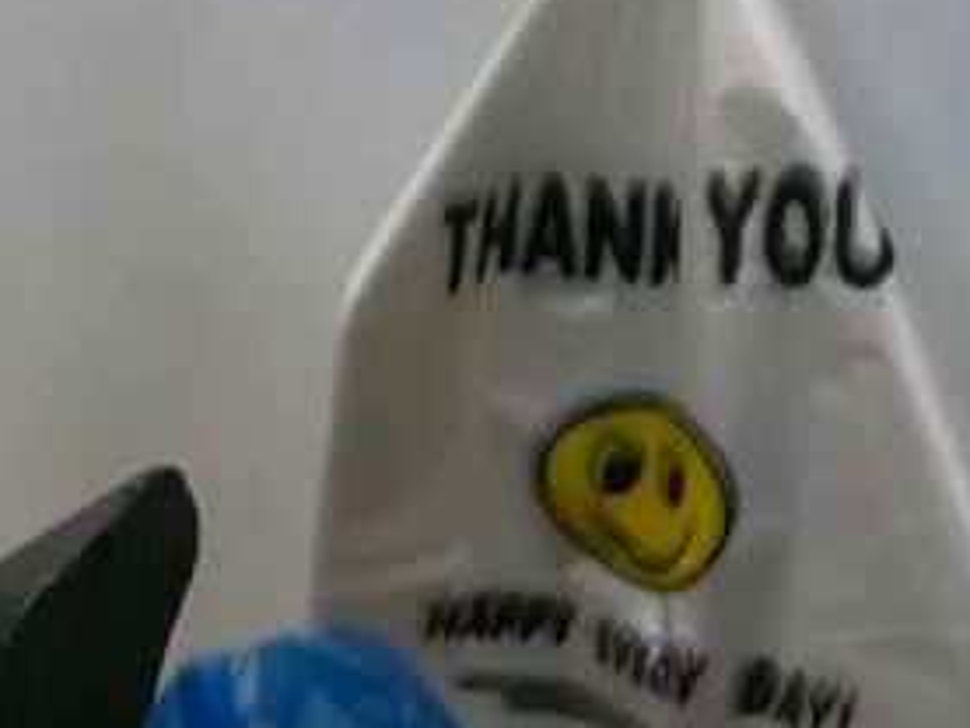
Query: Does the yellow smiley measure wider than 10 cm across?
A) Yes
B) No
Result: B
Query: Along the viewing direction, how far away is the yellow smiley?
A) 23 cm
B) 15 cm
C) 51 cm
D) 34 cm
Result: C
